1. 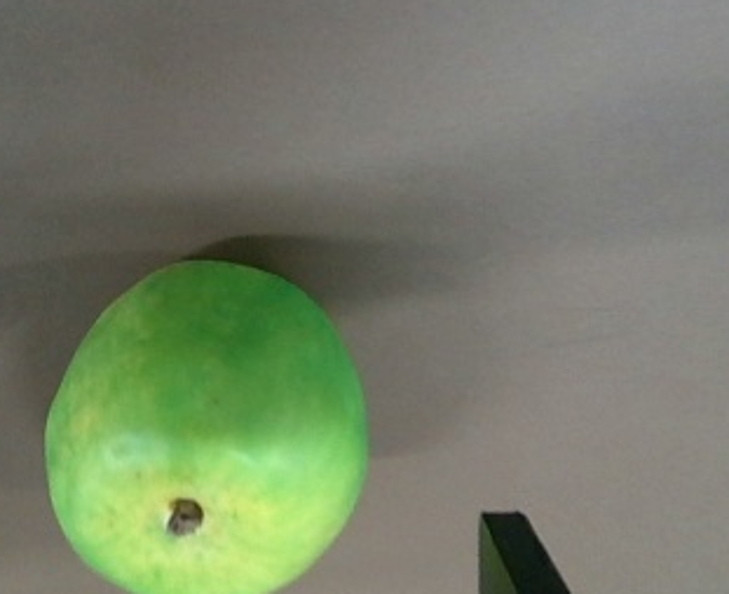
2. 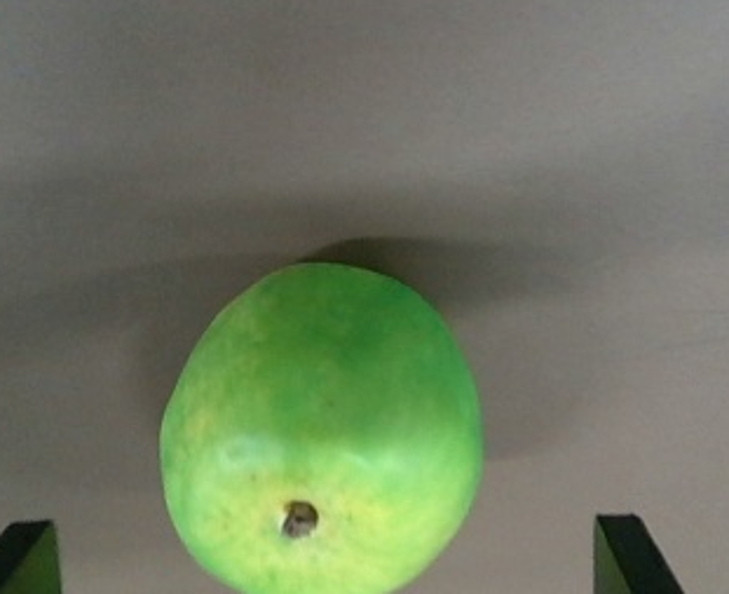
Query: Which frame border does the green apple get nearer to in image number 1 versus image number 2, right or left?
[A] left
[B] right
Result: [A]
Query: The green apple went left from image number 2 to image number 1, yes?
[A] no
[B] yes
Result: [B]
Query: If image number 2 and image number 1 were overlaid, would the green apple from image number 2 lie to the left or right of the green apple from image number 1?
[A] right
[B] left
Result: [A]
